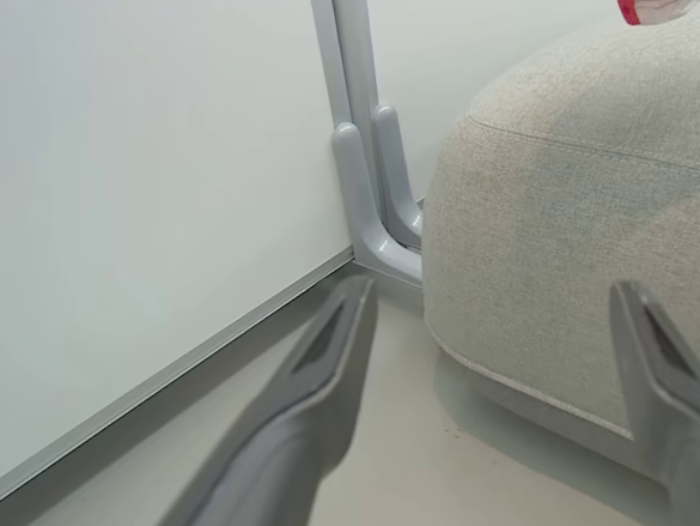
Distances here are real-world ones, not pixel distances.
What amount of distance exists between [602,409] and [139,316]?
1.311ft

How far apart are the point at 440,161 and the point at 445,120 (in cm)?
35.9

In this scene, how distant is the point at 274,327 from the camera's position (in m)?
0.696

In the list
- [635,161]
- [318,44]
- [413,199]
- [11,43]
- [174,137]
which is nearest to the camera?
[635,161]

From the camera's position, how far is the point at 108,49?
18.61 inches

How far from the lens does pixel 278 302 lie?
670 millimetres

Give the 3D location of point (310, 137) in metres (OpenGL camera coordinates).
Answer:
(-0.038, 0.131, -0.632)

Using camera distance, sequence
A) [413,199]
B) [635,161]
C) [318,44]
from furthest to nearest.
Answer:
1. [413,199]
2. [318,44]
3. [635,161]

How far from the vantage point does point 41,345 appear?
50.4cm

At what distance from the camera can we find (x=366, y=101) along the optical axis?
67.3 centimetres

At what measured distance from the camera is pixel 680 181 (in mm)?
319

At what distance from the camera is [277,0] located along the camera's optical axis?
22.10 inches

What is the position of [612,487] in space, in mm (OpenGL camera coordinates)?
(218, -190, -457)

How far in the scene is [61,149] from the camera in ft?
1.545

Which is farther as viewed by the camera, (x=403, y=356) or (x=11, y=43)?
(x=403, y=356)

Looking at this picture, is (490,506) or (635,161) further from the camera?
(490,506)

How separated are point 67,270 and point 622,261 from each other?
415 mm

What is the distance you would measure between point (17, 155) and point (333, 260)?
0.339 m

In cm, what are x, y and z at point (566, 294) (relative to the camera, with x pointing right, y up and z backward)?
(14.6, -2.1, -37.6)

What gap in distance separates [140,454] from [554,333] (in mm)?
390

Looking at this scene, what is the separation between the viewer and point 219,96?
548 mm

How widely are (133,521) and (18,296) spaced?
198 mm

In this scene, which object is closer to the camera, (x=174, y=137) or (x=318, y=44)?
(x=174, y=137)
